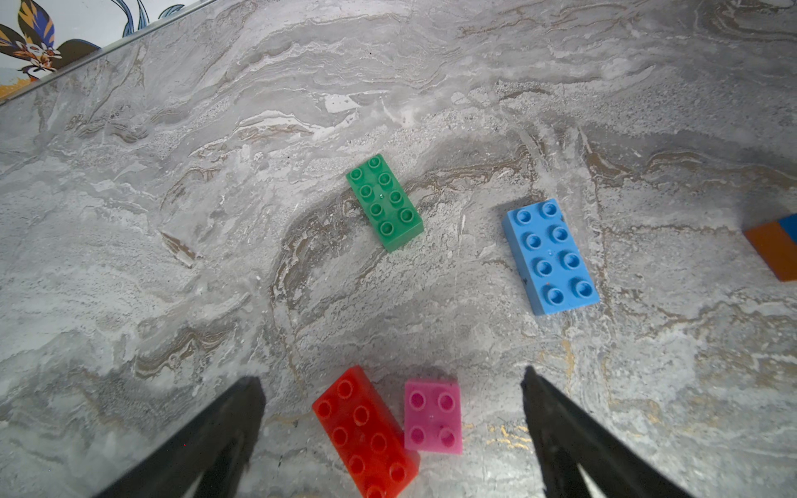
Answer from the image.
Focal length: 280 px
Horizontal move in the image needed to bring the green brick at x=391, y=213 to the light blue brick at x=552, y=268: right.
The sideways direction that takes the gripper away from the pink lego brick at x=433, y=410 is left.
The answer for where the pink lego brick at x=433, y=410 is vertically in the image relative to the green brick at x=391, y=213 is down.
